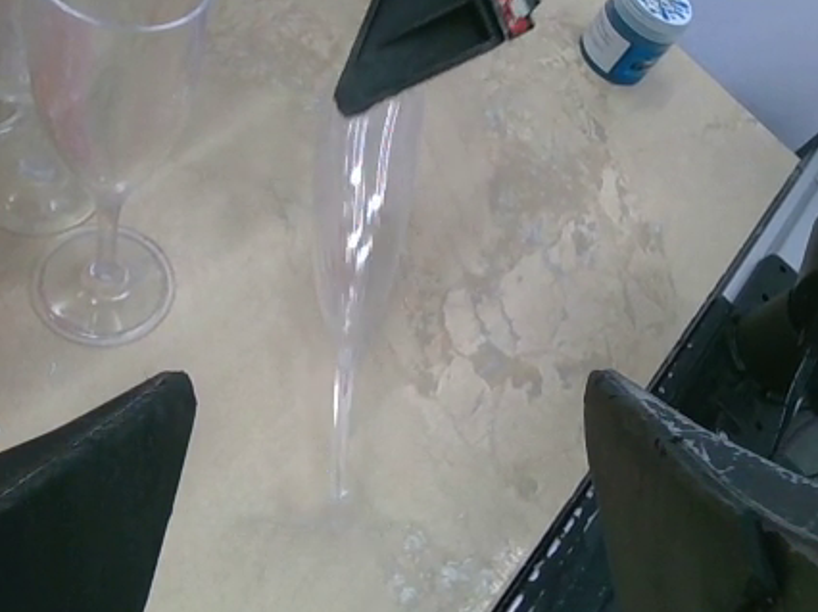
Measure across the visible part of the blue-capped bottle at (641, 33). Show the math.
Real size ~ 6.0 cm
Endpoints: (608, 1), (662, 53)
Size in the image = sqrt((662 - 608)**2 + (53 - 1)**2) = 75 px
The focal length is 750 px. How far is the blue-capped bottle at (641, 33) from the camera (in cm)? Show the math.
Distance from the camera = focal length * real size / size in the image = 750 * 6.0 / 75 = 60.0 cm
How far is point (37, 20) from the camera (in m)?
0.214
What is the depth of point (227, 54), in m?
0.491
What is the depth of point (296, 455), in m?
0.382
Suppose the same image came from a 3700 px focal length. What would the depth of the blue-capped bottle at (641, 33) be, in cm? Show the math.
Distance from the camera = focal length * real size / size in the image = 3700 * 6.0 / 75 = 296.0 cm
